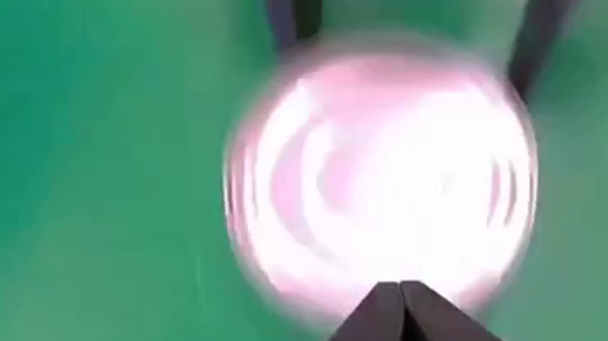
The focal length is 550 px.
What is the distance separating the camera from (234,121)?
0.207 metres

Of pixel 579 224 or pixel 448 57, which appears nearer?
pixel 579 224

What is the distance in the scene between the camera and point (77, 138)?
216 mm

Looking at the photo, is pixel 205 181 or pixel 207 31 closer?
pixel 205 181

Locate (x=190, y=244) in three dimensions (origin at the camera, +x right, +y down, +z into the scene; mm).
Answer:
(-38, 26, 192)

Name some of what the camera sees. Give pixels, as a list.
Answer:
- tin (381, 173)

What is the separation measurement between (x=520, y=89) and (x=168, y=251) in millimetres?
129

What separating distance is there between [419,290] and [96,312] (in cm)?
13.1

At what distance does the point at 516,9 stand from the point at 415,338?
0.163 meters

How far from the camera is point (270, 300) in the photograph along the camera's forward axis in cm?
17.9

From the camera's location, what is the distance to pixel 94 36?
233 mm

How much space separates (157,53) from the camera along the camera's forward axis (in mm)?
225

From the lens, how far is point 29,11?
244 millimetres

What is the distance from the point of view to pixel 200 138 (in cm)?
20.7

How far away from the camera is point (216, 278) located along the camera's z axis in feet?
0.609

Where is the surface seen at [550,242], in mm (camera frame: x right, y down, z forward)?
(80, 23, 170)

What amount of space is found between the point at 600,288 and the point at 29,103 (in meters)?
0.217

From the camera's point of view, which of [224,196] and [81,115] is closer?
[224,196]
